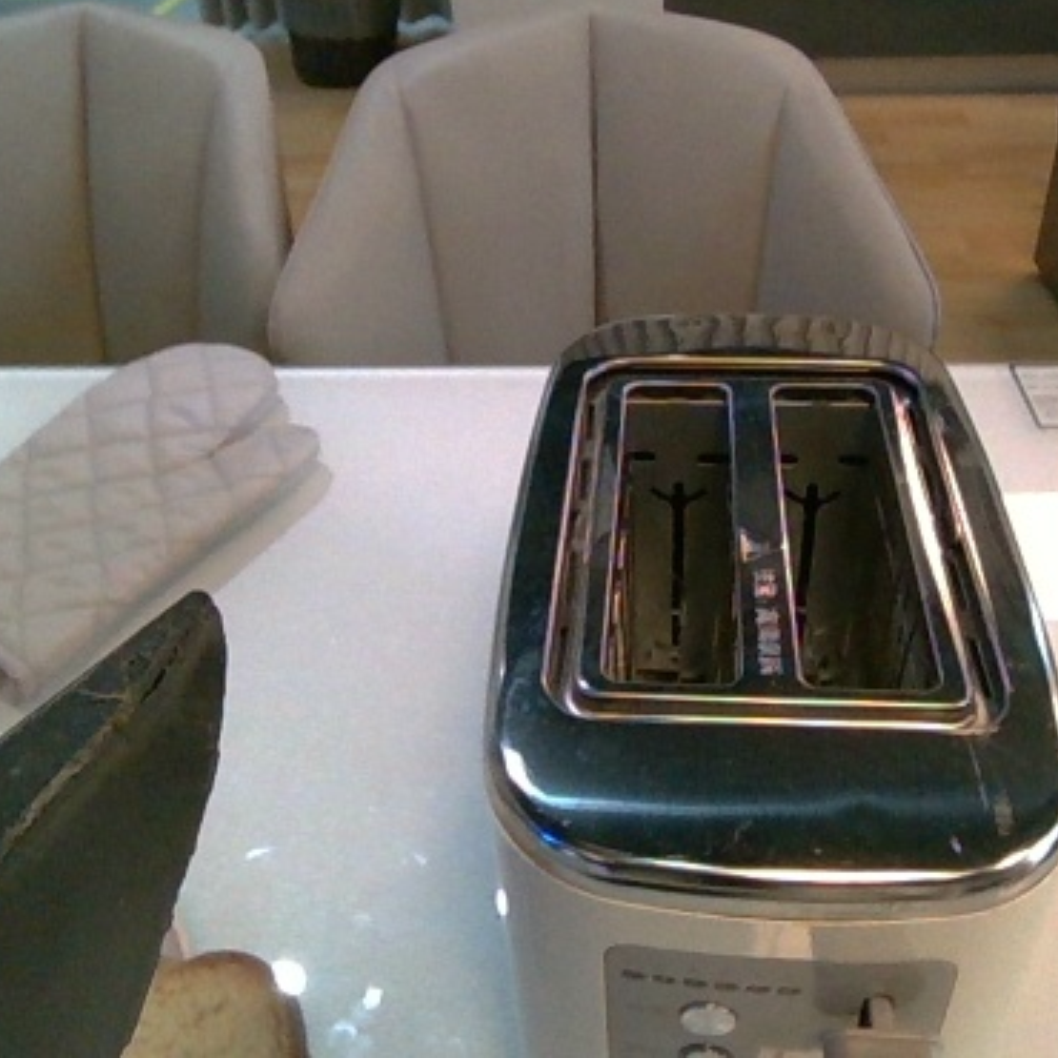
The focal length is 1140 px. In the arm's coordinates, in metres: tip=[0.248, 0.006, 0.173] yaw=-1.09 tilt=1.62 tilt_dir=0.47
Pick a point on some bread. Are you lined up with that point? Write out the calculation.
Bread: at (215, 1005)
Spot straight below the gripper: below the picture
Gap right in the picture ≈ -0.140 m
Gap up in the picture ≈ 0.154 m
Picture right, in the arm's axes = (cos(yaw), sin(yaw)) = (cos(-1.09), sin(-1.09)) = (0.462, -0.887)
Picture up, in the arm's axes = (-sin(yaw), cos(yaw)) = (0.887, 0.462)
Move = gap right · picture right + gap up · picture up = -0.140 · (0.462, -0.887) + 0.154 · (0.887, 0.462) = (0.072, 0.195) m
Target = tip + move = (0.248, 0.006) + (0.072, 0.195) = (0.320, 0.201) m
Distance to move = √(0.072² + 0.195²) = 0.208 m
Lined up (within 0.02 m)? 0.208 ≥ 0.02, so no
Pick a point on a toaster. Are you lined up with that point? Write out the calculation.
Toaster: at (784, 630)
Spot straight below the gripper: below the picture
Gap right in the picture ≈ 0.040 m
Gap up in the picture ≈ 0.172 m
Picture right, in the arm's axes = (cos(yaw), sin(yaw)) = (cos(-1.09), sin(-1.09)) = (0.462, -0.887)
Picture up, in the arm's axes = (-sin(yaw), cos(yaw)) = (0.887, 0.462)
Move = gap right · picture right + gap up · picture up = 0.040 · (0.462, -0.887) + 0.172 · (0.887, 0.462) = (0.171, 0.044) m
Target = tip + move = (0.248, 0.006) + (0.171, 0.044) = (0.419, 0.050) m
Distance to move = √(0.171² + 0.044²) = 0.177 m
Lined up (within 0.02 m)? 0.177 ≥ 0.02, so no
